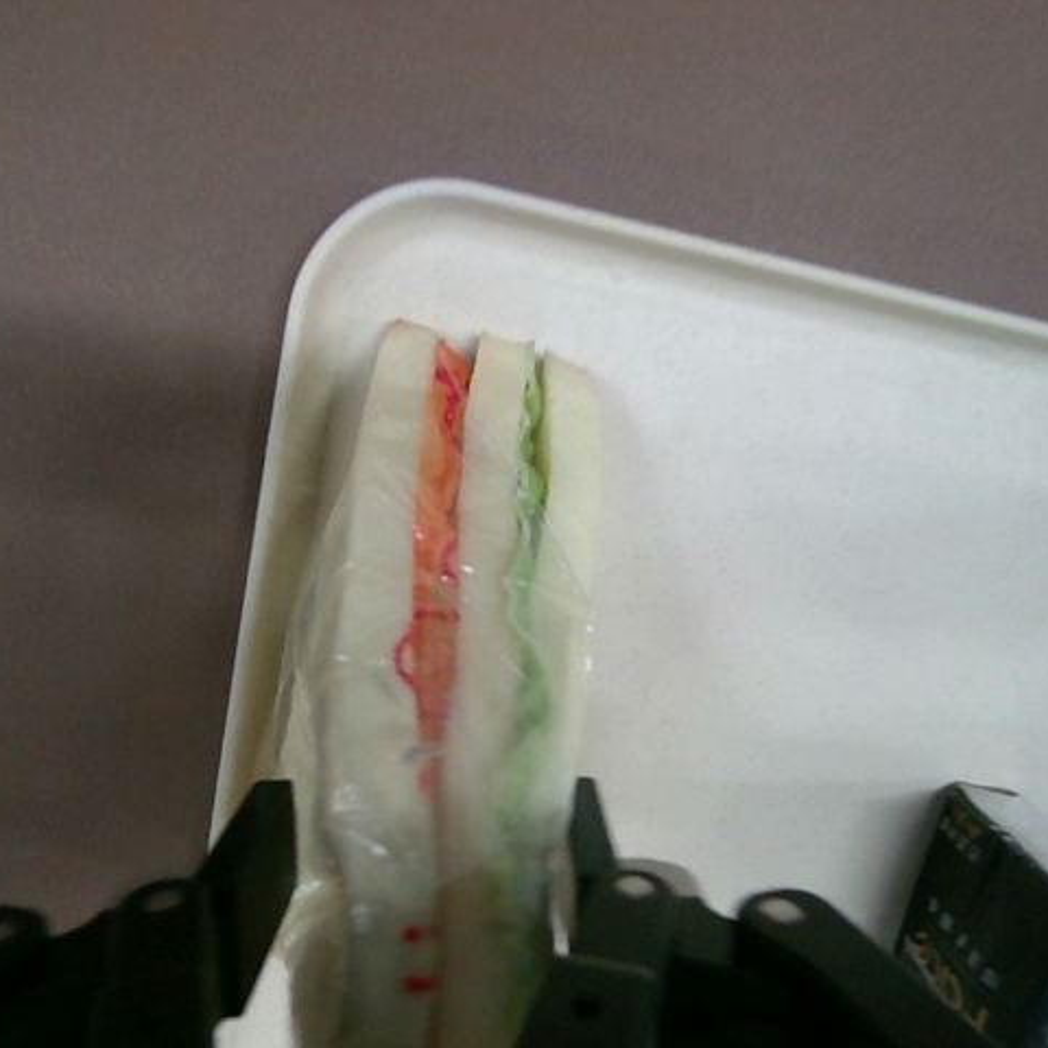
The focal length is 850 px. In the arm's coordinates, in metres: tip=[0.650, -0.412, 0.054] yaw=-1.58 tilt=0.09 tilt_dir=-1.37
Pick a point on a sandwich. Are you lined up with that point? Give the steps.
Sandwich: at (453, 658)
Spot straight below the gripper: (478, 806)
Error right in the picture ~ -0.003 m
Error up in the picture ~ 0.032 m
Picture right, in the arm's axes = (cos(yaw), sin(yaw)) = (cos(-1.58), sin(-1.58)) = (-0.009, -1.000)
Picture up, in the arm's axes = (-sin(yaw), cos(yaw)) = (1.000, -0.009)
Move = error right * picture right + error up * picture up = -0.003 * (-0.009, -1.000) + 0.032 * (1.000, -0.009) = (0.032, 0.003) m
Target = tip + move = (0.650, -0.412) + (0.032, 0.003) = (0.682, -0.409) m
Distance to move = sqrt(0.032**2 + 0.003**2) = 0.032 m
Lined up (within 0.02 m)? 0.032 >= 0.02, so no
